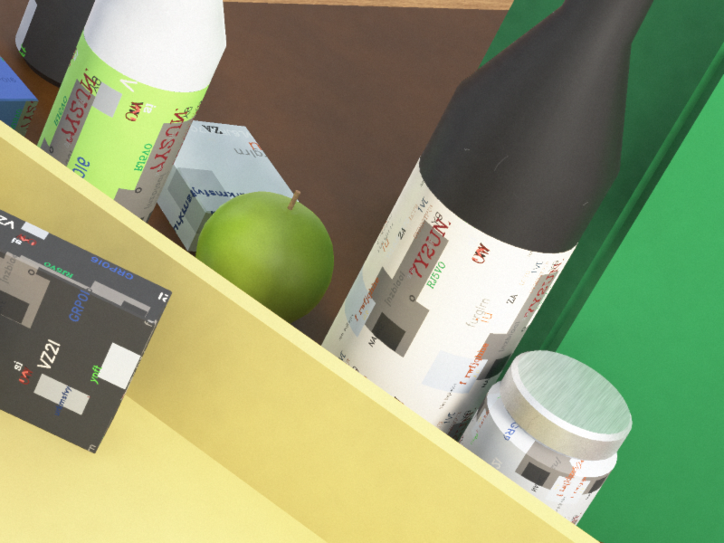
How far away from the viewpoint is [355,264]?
3.258 ft

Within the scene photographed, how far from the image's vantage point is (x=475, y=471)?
0.739m

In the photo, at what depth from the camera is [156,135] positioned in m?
0.829

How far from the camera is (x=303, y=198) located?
102.9cm

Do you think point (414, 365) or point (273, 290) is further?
point (273, 290)

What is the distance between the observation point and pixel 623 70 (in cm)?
73.0

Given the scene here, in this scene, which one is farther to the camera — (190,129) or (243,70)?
(243,70)

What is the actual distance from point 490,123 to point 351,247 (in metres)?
0.287

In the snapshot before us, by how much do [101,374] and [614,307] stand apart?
0.743 ft

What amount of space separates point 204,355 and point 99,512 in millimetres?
86

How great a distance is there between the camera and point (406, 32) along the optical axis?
129.7 centimetres

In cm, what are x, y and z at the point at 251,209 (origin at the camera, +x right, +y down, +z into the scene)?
(-5.3, -3.0, 87.1)

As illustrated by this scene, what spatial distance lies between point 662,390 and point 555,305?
0.063m

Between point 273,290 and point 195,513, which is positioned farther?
point 273,290

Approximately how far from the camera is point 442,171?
747mm

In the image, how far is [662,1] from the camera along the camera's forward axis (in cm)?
82.0

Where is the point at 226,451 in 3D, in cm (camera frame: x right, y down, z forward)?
(-5.8, 7.8, 78.9)
